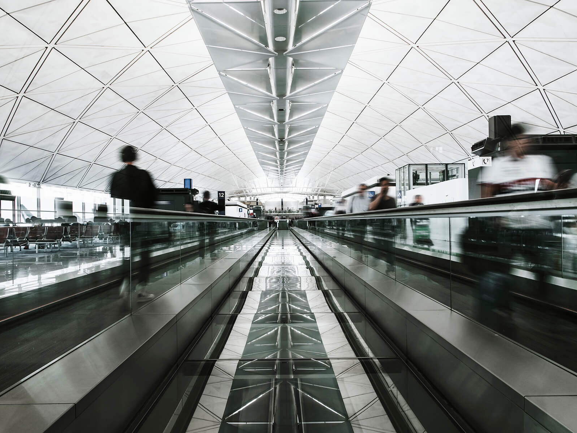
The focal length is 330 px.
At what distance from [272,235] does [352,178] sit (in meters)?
40.1

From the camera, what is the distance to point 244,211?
127ft

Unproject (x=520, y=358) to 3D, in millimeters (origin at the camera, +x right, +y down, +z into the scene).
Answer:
(1471, 899, 2154)

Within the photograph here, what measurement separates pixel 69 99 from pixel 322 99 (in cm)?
2034

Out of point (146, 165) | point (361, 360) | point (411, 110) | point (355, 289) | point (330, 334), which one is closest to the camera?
point (361, 360)

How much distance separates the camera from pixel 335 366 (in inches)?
129

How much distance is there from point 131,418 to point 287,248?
1321 cm

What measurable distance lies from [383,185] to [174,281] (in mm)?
5758

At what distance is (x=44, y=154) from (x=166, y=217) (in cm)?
3170

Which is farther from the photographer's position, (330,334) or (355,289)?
(355,289)

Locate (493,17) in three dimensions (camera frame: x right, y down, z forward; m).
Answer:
(10.82, -10.49, 17.87)

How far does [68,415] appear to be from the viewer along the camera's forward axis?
1.61 metres

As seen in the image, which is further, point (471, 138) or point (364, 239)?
point (471, 138)

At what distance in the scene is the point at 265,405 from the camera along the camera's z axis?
8.53ft

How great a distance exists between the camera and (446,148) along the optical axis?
1372 inches

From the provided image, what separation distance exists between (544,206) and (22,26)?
22950mm

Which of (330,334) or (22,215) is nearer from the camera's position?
(22,215)

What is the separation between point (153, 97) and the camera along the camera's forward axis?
1080 inches

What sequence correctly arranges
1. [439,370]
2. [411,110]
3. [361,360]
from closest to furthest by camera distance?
[439,370]
[361,360]
[411,110]

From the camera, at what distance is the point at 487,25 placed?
18.5 meters

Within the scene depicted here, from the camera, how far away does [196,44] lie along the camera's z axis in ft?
72.1

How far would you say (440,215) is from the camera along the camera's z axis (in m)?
3.47

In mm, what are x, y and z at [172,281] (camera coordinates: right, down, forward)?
(-1488, 833, 4270)
